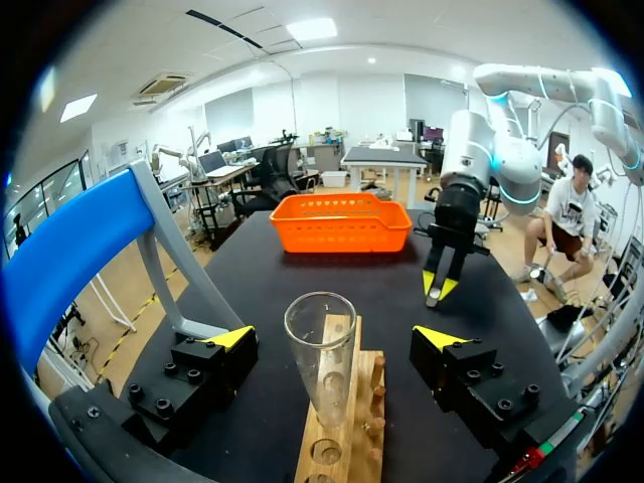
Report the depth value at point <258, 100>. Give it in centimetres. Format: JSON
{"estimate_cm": 420.3}
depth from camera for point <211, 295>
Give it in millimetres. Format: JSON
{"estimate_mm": 214}
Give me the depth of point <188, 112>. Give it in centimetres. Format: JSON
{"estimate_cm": 394.8}
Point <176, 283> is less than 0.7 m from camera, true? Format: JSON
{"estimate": false}
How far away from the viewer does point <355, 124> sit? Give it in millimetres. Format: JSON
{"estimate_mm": 4322}
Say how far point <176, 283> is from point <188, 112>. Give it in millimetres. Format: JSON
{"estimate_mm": 5416}
